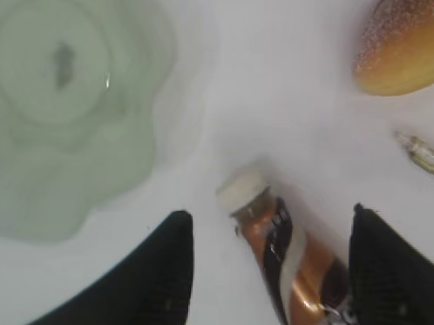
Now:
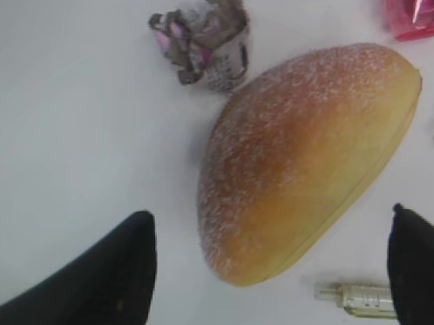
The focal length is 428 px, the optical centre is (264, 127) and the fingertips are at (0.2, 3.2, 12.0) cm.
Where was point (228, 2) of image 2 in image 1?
out of view
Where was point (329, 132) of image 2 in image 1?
out of view
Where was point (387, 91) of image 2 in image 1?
out of view
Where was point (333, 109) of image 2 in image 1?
out of view
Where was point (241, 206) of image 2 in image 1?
[414, 23]
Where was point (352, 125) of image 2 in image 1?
out of view
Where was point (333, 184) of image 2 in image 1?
out of view
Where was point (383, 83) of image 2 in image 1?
out of view
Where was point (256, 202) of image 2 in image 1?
[425, 24]
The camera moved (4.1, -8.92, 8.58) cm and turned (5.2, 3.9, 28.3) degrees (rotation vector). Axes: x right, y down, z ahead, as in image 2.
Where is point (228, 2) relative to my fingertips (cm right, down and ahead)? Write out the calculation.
Match in image 1: out of view, so can't triangulate
Depth ≈ 19.1 cm
Right of the camera = (x - centre x) · depth / focal length = (228 - 264) · 19.1 / 428 = -1.6 cm
Down from the camera = (y - centre y) · depth / focal length = (2 - 127) · 19.1 / 428 = -5.6 cm
Offset = (right, down, depth) - fingertips = (-1.6, -5.6, 19.1) - (0.2, 3.2, 12.0) = (-1.8, -8.8, 7.1) cm
Between the fingers? no
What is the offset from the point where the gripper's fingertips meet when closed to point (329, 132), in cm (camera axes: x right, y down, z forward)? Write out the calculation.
Match in image 1: out of view, so can't triangulate
Depth ≈ 14.9 cm
Right of the camera = (x - centre x) · depth / focal length = (329 - 264) · 14.9 / 428 = 2.3 cm
Down from the camera = (y - centre y) · depth / focal length = (132 - 127) · 14.9 / 428 = 0.2 cm
Offset = (right, down, depth) - fingertips = (2.3, 0.2, 14.9) - (0.2, 3.2, 12.0) = (2.1, -3.0, 2.9) cm
Between the fingers? no
